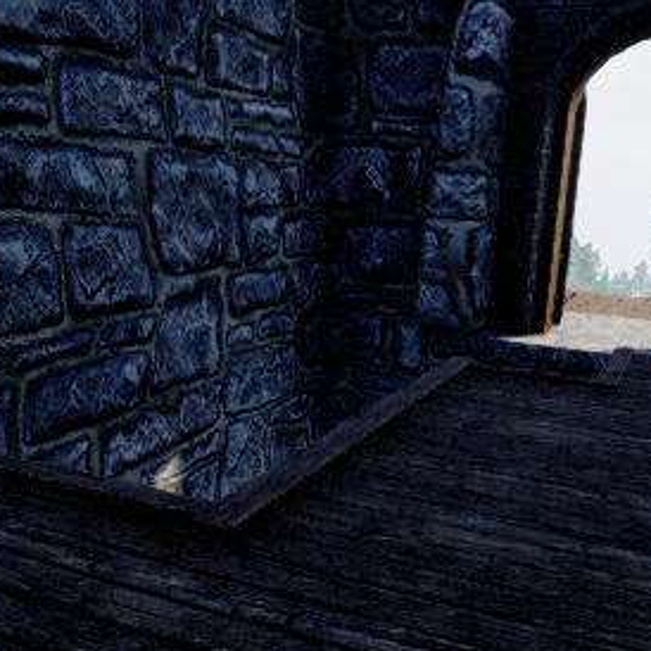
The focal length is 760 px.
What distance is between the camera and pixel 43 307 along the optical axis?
178 inches

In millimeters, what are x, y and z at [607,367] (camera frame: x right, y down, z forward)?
(2152, 337, 5642)

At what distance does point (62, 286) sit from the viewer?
4.63 m

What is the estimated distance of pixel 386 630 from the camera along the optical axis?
2179 millimetres

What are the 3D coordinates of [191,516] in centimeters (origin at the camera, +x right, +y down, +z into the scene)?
(-50, 73, 285)

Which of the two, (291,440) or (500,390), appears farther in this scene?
(291,440)

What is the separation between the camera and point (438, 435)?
13.2 ft

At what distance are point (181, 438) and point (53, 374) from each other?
1416 mm

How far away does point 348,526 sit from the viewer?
2893mm

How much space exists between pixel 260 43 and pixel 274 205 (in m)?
1.24

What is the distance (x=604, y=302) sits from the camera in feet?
31.0

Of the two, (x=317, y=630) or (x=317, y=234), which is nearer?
(x=317, y=630)

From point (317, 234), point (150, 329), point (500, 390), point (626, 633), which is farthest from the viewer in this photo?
point (317, 234)

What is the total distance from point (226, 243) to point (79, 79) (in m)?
1.77

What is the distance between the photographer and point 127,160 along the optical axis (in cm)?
504

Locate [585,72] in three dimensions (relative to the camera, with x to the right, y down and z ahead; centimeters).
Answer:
(228, -215, 676)

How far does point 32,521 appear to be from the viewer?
2880mm

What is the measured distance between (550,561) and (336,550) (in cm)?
78

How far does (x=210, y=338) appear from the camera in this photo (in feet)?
19.8

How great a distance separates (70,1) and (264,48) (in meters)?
2.07

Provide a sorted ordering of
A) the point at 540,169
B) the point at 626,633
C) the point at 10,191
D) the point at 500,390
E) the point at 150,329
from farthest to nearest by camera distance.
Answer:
the point at 540,169 → the point at 150,329 → the point at 500,390 → the point at 10,191 → the point at 626,633

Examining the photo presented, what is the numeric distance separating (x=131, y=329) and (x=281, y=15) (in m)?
2.99

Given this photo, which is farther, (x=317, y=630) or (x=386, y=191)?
(x=386, y=191)
